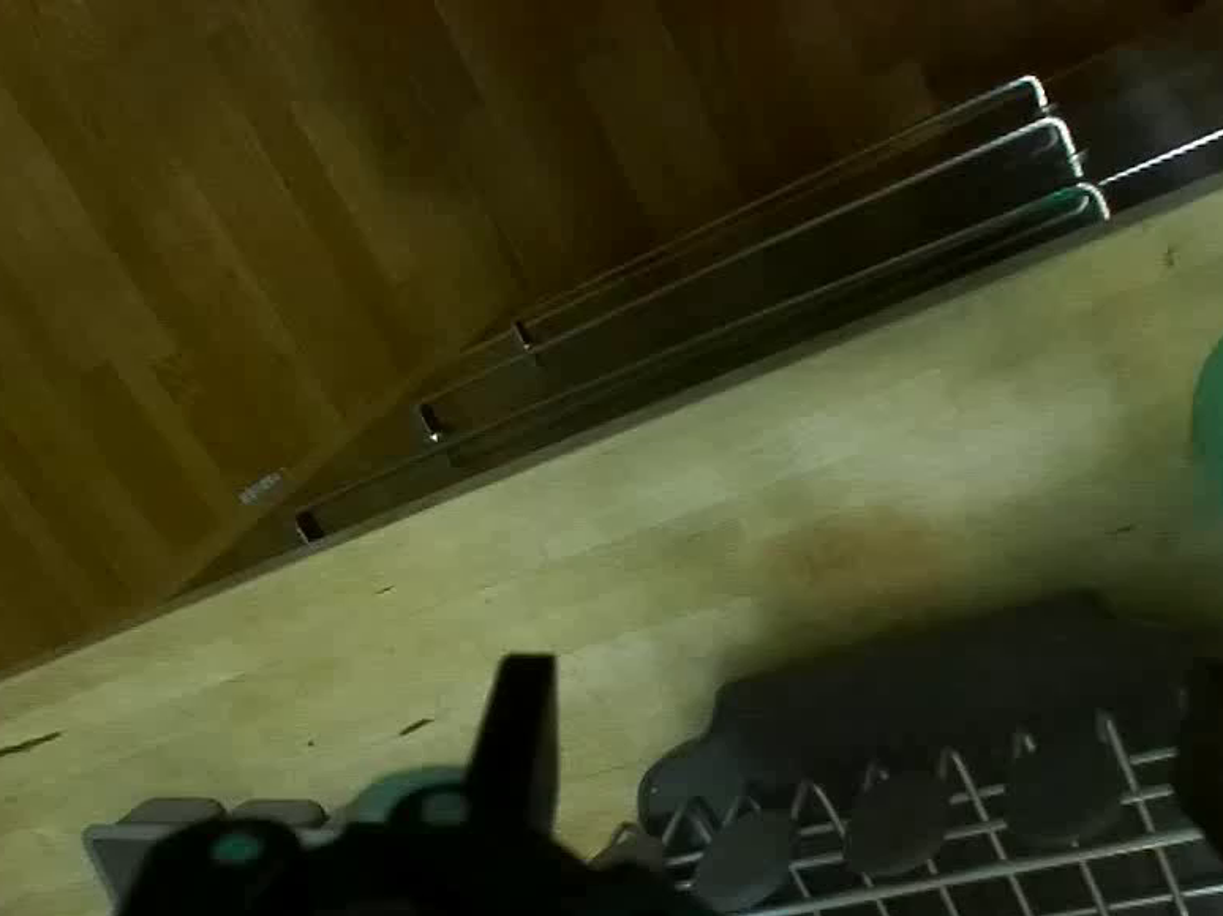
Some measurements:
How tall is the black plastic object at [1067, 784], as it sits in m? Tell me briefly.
Its top is 0.139 m up.
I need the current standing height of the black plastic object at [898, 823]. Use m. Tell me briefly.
Its top is 0.140 m up.
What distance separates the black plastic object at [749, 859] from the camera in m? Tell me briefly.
It's 0.440 m away.
